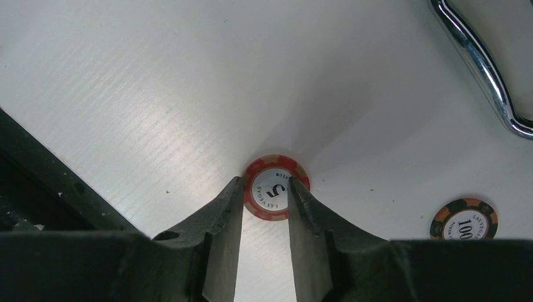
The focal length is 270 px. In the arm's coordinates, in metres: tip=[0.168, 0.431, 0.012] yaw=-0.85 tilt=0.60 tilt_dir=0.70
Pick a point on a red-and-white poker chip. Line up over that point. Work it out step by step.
Red-and-white poker chip: at (269, 172)
Going straight down, the gripper lands at: (265, 180)
Gap right in the picture ≈ 0.002 m
Gap up in the picture ≈ 0.005 m
Picture right, in the arm's axes = (cos(yaw), sin(yaw)) = (cos(-0.85), sin(-0.85)) = (0.660, -0.751)
Picture up, in the arm's axes = (-sin(yaw), cos(yaw)) = (0.751, 0.660)
Move = gap right × picture right + gap up × picture up = 0.002 × (0.660, -0.751) + 0.005 × (0.751, 0.660) = (0.005, 0.002) m
New position = tip + move = (0.168, 0.431) + (0.005, 0.002) = (0.173, 0.433) m
Length of the move = √(0.005² + 0.002²) = 0.005 m
Lined up to begin with (within 0.02 m)? 0.005 < 0.02, so yes
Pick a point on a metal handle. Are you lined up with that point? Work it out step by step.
Metal handle: at (471, 47)
Going straight down, the gripper lands at: (265, 180)
Gap right in the picture ≈ 0.100 m
Gap up in the picture ≈ 0.070 m
Picture right, in the arm's axes = (cos(yaw), sin(yaw)) = (cos(-0.85), sin(-0.85)) = (0.660, -0.751)
Picture up, in the arm's axes = (-sin(yaw), cos(yaw)) = (0.751, 0.660)
Move = gap right × picture right + gap up × picture up = 0.100 × (0.660, -0.751) + 0.070 × (0.751, 0.660) = (0.119, -0.029) m
New position = tip + move = (0.168, 0.431) + (0.119, -0.029) = (0.287, 0.402) m
Length of the move = √(0.119² + (-0.029)²) = 0.122 m
Lined up (within 0.02 m)? 0.122 ≥ 0.02, so no
